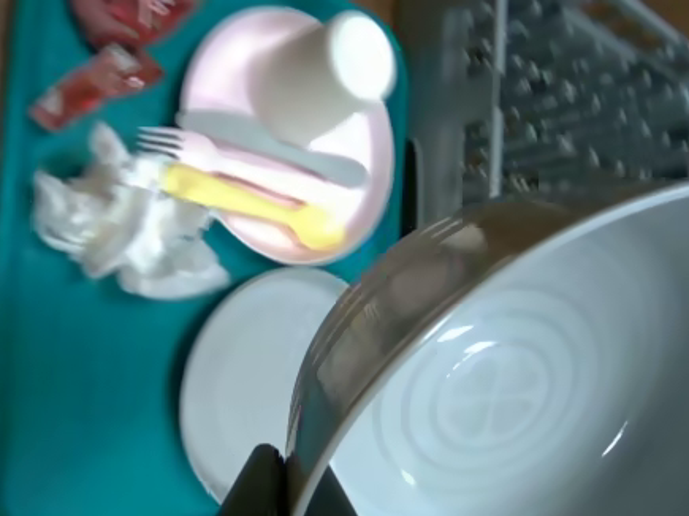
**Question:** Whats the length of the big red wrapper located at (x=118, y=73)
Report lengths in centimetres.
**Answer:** 7.9 centimeters end to end.

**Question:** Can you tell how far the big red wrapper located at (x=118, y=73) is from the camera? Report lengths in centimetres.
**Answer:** That's 30.4 centimeters.

